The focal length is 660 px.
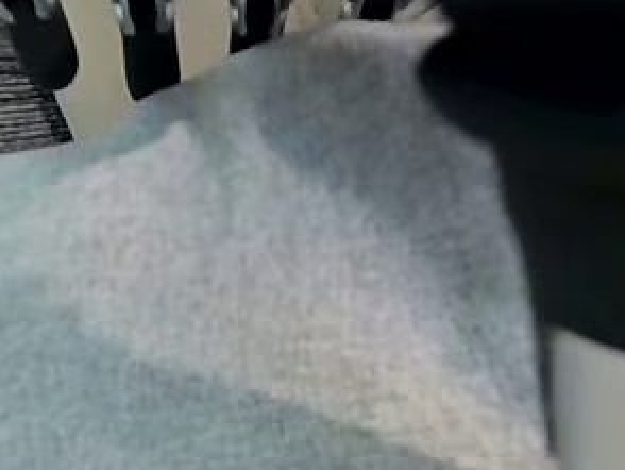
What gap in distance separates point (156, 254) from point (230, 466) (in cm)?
4.8

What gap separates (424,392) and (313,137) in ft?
0.196

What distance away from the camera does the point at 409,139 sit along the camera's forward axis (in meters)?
0.146

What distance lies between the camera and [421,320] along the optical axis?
0.410 ft

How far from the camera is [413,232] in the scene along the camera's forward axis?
0.443 ft

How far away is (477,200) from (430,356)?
3.4 cm

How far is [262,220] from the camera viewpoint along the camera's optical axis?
5.42 inches

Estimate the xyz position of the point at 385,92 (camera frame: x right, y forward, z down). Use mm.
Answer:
(15, 152, -30)

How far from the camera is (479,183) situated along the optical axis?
139 millimetres

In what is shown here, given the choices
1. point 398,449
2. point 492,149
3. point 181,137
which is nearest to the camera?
point 492,149

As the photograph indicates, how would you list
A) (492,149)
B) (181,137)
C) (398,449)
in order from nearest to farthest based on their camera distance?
(492,149), (398,449), (181,137)

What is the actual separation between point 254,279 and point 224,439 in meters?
0.033

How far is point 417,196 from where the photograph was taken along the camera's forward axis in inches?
5.47

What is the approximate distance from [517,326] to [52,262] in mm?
92

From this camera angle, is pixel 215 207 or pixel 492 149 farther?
pixel 215 207

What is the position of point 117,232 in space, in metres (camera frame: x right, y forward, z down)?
(-0.041, 0.138, -0.001)

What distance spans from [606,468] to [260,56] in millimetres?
117

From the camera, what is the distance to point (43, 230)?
0.457 ft

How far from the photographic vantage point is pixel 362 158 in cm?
14.4

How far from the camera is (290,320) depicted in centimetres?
12.6

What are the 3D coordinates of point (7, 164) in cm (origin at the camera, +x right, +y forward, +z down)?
(-7.3, 15.5, -1.7)

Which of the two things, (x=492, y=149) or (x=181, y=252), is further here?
(x=181, y=252)

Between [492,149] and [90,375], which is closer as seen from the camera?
[492,149]
